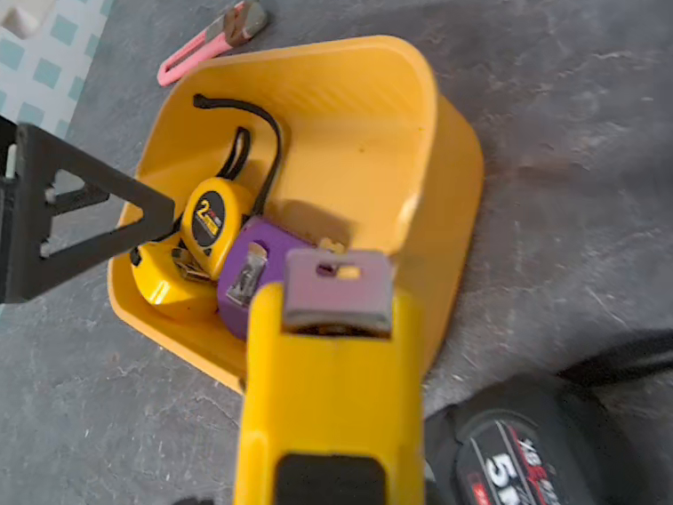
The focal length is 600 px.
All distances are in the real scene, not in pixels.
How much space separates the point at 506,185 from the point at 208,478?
240 millimetres

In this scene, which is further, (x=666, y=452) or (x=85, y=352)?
(x=85, y=352)

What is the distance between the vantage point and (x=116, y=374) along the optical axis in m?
0.481

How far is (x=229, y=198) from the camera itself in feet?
1.271

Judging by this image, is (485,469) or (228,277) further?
(228,277)

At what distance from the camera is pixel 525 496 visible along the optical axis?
0.202 m

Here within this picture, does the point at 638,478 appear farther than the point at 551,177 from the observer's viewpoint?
No

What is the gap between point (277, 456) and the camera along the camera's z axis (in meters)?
0.070

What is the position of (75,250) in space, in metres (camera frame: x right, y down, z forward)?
(-0.116, -0.002, 0.256)

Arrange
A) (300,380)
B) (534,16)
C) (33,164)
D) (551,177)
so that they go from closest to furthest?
(300,380), (33,164), (551,177), (534,16)

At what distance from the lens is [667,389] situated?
222 millimetres

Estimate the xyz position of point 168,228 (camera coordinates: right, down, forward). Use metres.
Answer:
(-0.083, -0.012, 0.288)

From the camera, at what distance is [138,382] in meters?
0.457

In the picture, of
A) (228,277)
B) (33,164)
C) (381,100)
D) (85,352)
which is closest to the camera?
(33,164)

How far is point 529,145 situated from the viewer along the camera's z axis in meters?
0.283

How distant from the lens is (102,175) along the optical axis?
258 millimetres

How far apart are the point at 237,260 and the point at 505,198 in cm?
16.1

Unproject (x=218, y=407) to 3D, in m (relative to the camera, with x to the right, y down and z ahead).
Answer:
(-0.077, 0.090, 0.384)

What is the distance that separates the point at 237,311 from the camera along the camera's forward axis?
35.0 centimetres

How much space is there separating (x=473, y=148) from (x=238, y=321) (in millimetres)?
163

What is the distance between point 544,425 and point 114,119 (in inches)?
22.29

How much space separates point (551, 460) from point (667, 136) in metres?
0.129

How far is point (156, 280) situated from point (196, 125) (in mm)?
117
